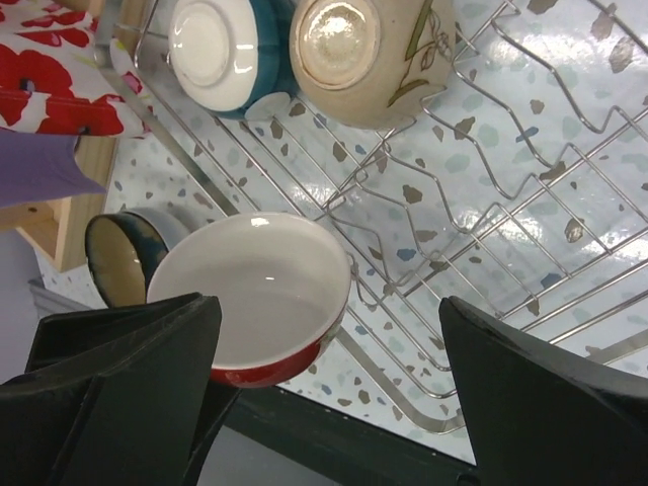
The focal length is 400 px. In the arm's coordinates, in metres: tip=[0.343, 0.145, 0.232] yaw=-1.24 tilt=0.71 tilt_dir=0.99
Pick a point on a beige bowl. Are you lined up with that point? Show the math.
Beige bowl: pixel (368, 58)
Where the gripper would land if it went straight down: (453, 194)
Gap right in the image ≈ -0.039 m
Gap up in the image ≈ 0.097 m
Image right, in the arm's axes = (cos(yaw), sin(yaw)) = (cos(-1.24), sin(-1.24)) = (0.325, -0.946)
Image up, in the arm's axes = (-sin(yaw), cos(yaw)) = (0.946, 0.325)
Move = gap right × image right + gap up × image up = -0.039 × (0.325, -0.946) + 0.097 × (0.946, 0.325) = (0.079, 0.068) m
New position = tip + move = (0.343, 0.145) + (0.079, 0.068) = (0.422, 0.213) m
Distance to move = √(0.079² + 0.068²) = 0.104 m
Lined up (within 0.02 m)? 0.104 ≥ 0.02, so no
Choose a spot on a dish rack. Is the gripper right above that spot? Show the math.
Dish rack: pixel (500, 203)
Where the gripper would land if it went straight down: (453, 194)
Gap right in the image ≈ 0.038 m
Gap up in the image ≈ -0.004 m
Image right, in the arm's axes = (cos(yaw), sin(yaw)) = (cos(-1.24), sin(-1.24)) = (0.325, -0.946)
Image up, in the arm's axes = (-sin(yaw), cos(yaw)) = (0.946, 0.325)
Move = gap right × image right + gap up × image up = 0.038 × (0.325, -0.946) + (-0.004) × (0.946, 0.325) = (0.009, -0.037) m
New position = tip + move = (0.343, 0.145) + (0.009, -0.037) = (0.352, 0.108) m
Distance to move = √(0.009² + (-0.037)²) = 0.038 m
Lined up (within 0.02 m)? 0.038 ≥ 0.02, so no
